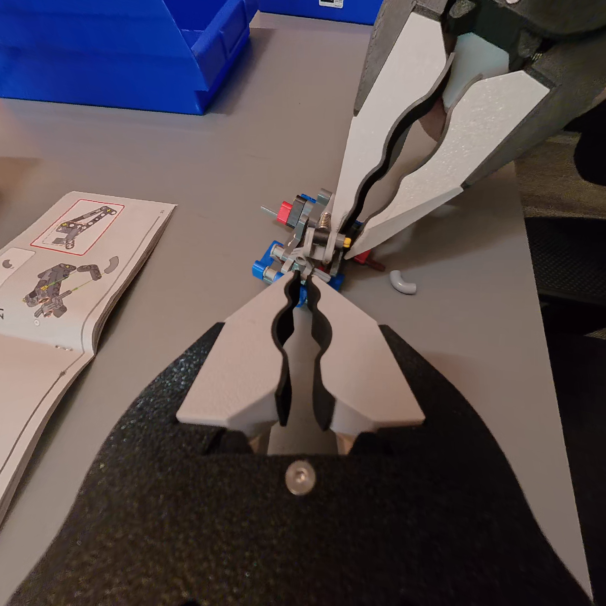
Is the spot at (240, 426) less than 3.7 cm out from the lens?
No

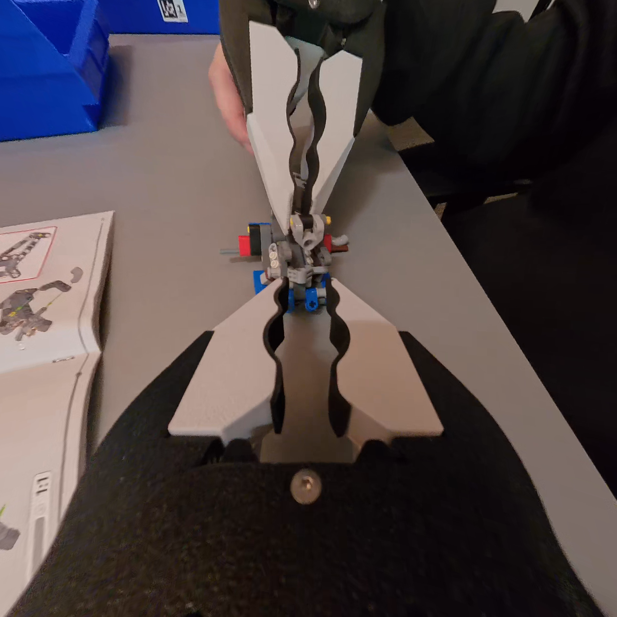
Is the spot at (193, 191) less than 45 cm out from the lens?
Yes

